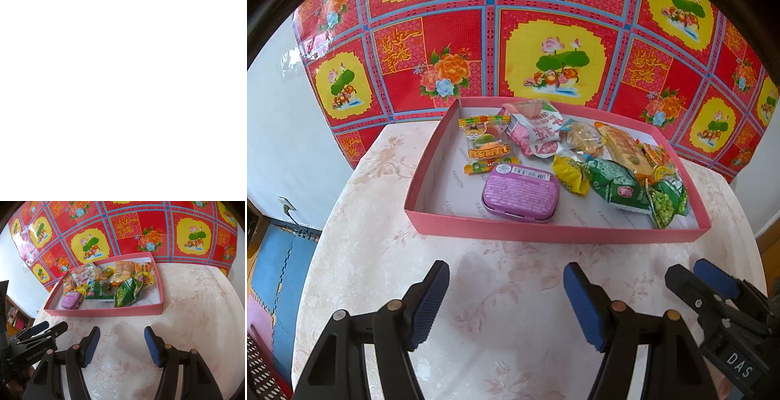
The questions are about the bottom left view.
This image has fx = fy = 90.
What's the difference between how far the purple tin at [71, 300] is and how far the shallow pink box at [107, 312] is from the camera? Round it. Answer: ~4 centimeters
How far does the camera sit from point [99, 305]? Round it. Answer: ~18 centimeters
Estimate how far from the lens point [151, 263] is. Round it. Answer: ~19 centimeters
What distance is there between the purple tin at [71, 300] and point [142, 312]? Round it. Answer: ~15 centimeters
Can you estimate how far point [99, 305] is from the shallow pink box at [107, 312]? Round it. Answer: ~5 centimeters
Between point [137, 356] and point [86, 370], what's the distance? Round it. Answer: ~8 centimeters
